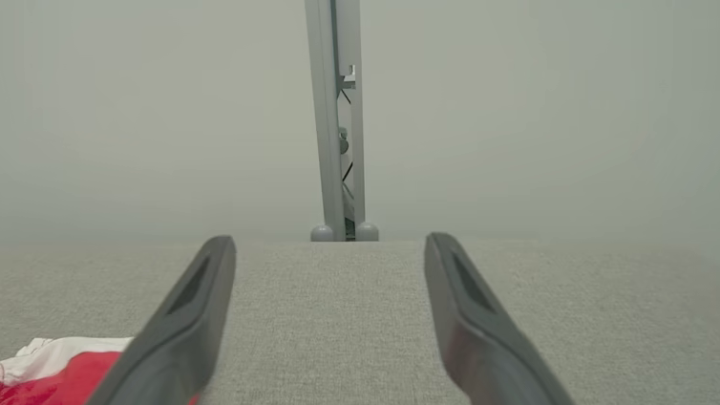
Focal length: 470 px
Q: Estimate the distance between the camera and the spot at (289, 362).
A: 322mm
Q: How far are the spot at (304, 112) and the spot at (41, 271) from each other?
A: 411mm
Q: distance camera the spot at (304, 112)
A: 716mm
